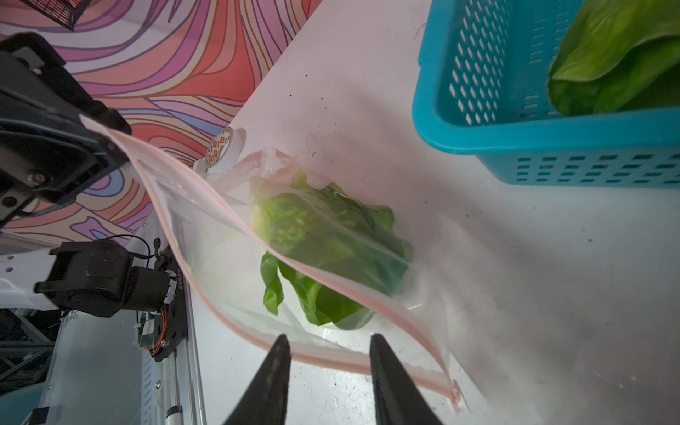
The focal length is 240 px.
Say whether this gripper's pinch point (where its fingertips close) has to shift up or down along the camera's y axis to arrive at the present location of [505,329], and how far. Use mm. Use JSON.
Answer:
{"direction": "down", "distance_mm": 24}

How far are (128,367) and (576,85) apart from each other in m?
0.650

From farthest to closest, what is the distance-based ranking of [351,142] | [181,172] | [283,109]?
[283,109]
[351,142]
[181,172]

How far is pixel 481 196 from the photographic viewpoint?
20.1 centimetres

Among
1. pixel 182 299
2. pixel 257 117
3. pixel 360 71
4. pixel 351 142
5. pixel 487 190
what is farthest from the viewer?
pixel 257 117

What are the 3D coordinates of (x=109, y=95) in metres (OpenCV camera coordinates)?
(-0.434, -0.215, 0.471)

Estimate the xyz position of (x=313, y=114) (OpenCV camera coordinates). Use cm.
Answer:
(-2.4, -14.5, 38.1)

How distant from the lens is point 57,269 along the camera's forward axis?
301mm

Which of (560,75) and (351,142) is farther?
(351,142)

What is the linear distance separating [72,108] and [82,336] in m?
0.734

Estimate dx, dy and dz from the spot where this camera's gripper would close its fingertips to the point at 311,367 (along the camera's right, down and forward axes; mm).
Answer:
(-17, 91, 137)

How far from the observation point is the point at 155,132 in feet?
1.778

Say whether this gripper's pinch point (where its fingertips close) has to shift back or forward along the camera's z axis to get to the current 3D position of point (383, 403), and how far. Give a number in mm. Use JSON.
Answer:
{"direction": "back", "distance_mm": 18}

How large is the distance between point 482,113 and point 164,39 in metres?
0.584

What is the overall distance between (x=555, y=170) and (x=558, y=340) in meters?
0.099

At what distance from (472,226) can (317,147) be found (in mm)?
225

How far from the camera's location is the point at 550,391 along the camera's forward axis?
142mm

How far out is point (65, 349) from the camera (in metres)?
0.609

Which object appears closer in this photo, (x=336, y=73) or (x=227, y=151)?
(x=336, y=73)

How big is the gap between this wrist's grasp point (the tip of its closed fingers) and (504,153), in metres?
0.112

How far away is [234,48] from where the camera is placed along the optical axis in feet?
1.752

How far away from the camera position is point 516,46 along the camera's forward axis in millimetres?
224

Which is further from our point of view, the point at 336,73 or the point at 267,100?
the point at 267,100

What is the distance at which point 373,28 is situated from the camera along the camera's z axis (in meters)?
0.377

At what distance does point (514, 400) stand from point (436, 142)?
0.517 feet

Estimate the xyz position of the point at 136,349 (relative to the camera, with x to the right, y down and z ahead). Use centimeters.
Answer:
(-33.7, 22.6, 41.7)

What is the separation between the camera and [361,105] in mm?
327
